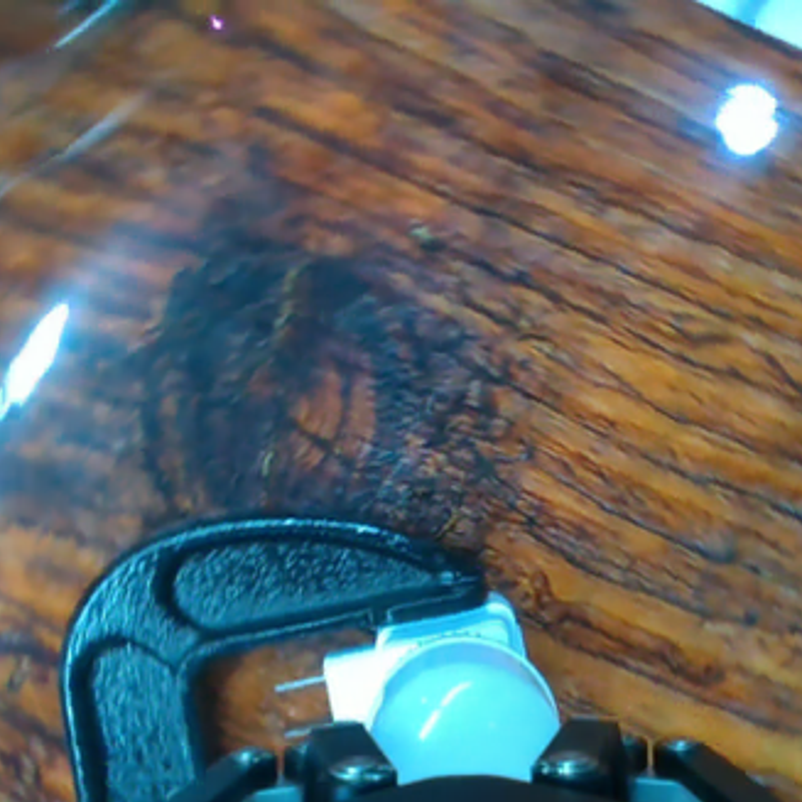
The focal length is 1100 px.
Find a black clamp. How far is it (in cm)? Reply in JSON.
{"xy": [163, 660], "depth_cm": 35.3}
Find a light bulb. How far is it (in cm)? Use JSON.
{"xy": [462, 702], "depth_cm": 27.2}
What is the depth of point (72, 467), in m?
0.363
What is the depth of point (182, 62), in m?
0.357
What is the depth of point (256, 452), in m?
0.366
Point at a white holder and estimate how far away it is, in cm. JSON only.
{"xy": [427, 648], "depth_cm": 28.7}
